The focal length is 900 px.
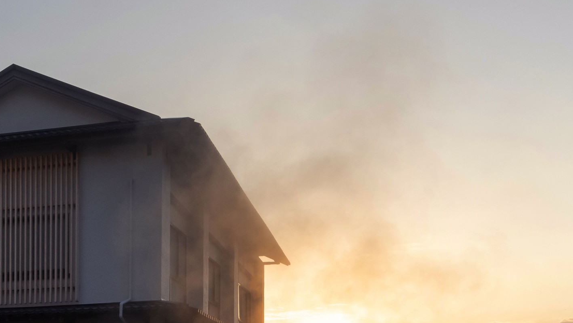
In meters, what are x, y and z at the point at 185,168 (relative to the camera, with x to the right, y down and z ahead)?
(-2.21, 0.16, 19.57)

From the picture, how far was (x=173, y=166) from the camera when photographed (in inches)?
741

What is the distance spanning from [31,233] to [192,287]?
195 inches

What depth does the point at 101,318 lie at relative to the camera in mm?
17463

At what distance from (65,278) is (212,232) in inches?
295

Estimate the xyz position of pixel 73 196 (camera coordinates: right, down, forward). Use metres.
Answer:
(-4.33, 0.71, 17.89)

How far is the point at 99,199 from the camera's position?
58.5ft

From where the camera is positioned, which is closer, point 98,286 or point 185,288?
point 98,286

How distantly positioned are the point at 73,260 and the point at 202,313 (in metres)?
2.86

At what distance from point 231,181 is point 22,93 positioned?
17.4 feet

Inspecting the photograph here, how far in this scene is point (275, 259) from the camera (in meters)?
32.4

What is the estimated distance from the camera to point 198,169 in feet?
65.7

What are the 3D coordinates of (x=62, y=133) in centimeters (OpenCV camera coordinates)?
(-450, -56, 1763)

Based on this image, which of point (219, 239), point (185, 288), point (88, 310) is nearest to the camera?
point (88, 310)

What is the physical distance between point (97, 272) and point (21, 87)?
181 inches

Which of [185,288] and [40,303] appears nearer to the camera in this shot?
[40,303]

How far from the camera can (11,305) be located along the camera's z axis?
58.3 feet

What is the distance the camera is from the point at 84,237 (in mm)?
17765

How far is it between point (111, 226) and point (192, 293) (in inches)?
181

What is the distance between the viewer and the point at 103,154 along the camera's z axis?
710 inches

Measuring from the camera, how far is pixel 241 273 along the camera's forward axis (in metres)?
29.4

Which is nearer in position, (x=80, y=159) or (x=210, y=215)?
(x=80, y=159)

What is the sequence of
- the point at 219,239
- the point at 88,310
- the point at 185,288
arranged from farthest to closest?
the point at 219,239 → the point at 185,288 → the point at 88,310
